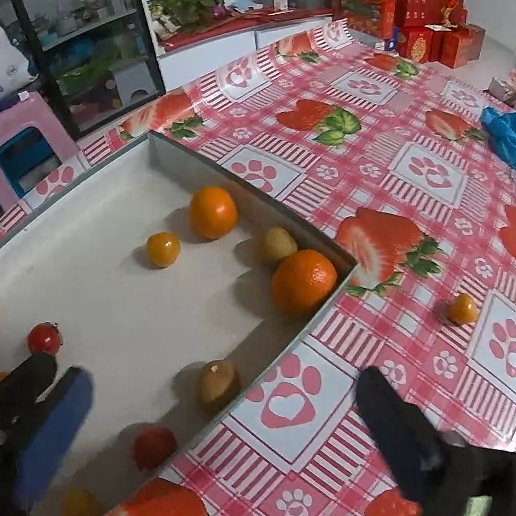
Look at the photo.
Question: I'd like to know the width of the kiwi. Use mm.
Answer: 26 millimetres.

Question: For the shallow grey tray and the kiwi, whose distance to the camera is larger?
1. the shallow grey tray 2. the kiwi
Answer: 1. the shallow grey tray

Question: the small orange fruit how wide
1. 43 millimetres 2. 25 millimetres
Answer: 2. 25 millimetres

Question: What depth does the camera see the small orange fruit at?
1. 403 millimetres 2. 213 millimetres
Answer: 2. 213 millimetres

